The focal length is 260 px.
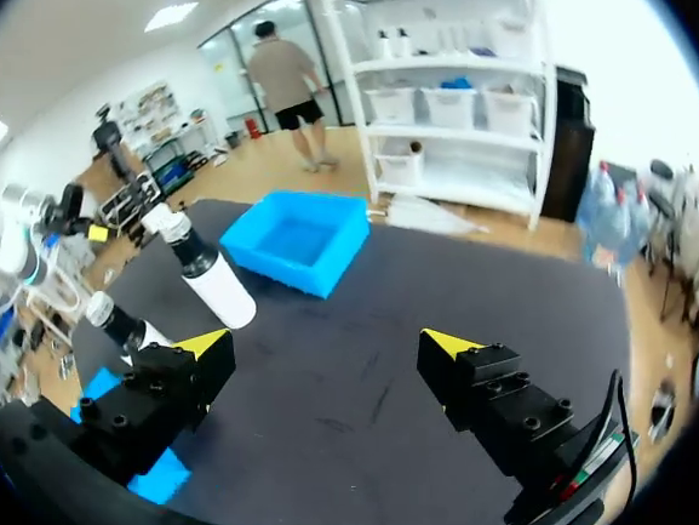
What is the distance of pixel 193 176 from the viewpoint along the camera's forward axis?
3.39 metres

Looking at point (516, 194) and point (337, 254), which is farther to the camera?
point (516, 194)

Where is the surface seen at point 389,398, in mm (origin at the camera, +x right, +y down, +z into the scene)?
(48, 159, 268)

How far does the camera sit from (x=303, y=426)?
10.16 inches

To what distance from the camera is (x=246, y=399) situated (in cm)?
28.8

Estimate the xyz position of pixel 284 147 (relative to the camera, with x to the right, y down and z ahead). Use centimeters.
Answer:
(-90.2, -159.4, 322.6)

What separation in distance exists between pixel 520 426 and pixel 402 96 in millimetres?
1504

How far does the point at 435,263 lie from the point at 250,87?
4.67 metres

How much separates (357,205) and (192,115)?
4.92 m

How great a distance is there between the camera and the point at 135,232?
6.976 ft

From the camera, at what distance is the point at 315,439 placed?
0.24 m

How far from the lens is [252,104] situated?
12.195 feet

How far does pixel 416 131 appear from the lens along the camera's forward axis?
4.125 ft

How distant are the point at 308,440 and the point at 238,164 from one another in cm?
371.3

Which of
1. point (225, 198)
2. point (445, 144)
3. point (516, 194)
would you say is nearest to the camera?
point (516, 194)

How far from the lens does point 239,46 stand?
2.82 m

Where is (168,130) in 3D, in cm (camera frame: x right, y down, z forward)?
(-311.9, -224.7, 318.1)

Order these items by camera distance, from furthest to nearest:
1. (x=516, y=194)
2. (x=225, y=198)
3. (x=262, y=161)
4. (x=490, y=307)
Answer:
(x=262, y=161), (x=225, y=198), (x=516, y=194), (x=490, y=307)

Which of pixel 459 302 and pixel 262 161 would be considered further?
pixel 262 161

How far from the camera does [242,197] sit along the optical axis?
2427mm

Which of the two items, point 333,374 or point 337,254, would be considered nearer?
point 333,374

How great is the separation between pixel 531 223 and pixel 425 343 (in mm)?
1613

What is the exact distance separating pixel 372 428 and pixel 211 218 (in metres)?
0.67
